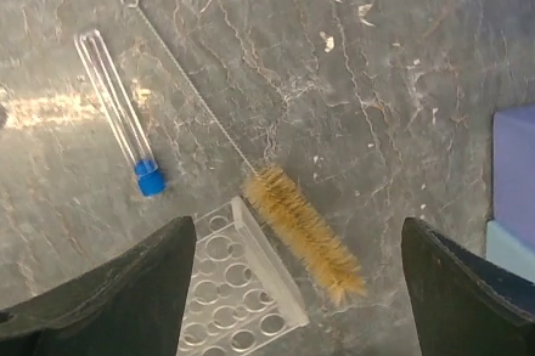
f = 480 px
If the arm reached for the image centre instead of the blue-capped test tube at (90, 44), which way would it need to shift to reach the blue-capped test tube, right or left?
Answer: left
To bring the blue-capped test tube and the gripper together by moving only the blue-capped test tube, which way should it go in the camera view: left or right?
Answer: right
